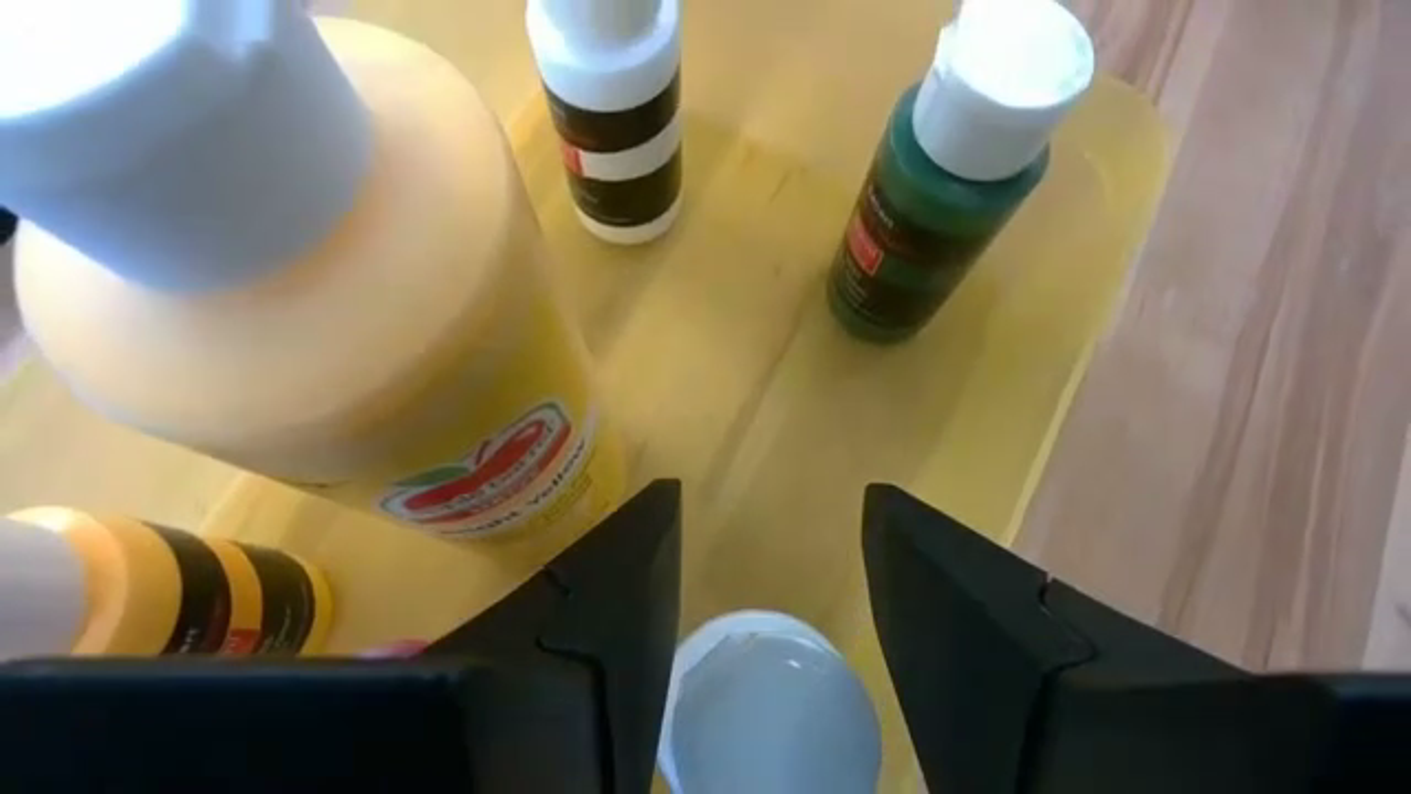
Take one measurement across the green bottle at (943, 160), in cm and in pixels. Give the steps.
Actual size ≈ 3.1 cm
Endpoints: (890, 127), (1017, 207)
Apparent size = sqrt((1017 - 890)^2 + (207 - 127)^2) = 150 px
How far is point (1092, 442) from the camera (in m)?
0.207
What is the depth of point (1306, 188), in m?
0.235
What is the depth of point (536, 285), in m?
0.087
